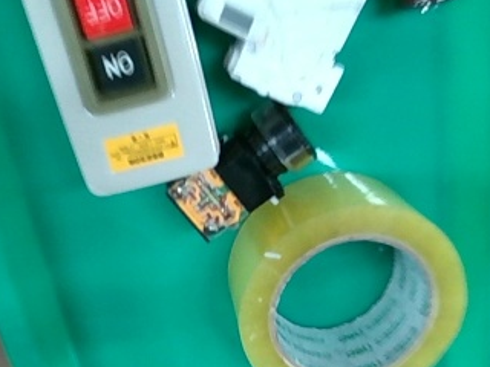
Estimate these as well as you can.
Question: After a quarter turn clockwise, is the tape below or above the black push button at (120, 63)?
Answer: below

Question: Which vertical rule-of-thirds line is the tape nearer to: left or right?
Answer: right

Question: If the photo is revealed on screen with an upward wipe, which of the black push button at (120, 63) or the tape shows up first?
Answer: the tape

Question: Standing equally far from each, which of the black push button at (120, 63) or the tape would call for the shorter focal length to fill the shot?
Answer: the tape

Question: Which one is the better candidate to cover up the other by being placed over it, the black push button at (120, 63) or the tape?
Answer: the tape

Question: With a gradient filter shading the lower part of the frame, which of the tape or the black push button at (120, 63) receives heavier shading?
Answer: the tape

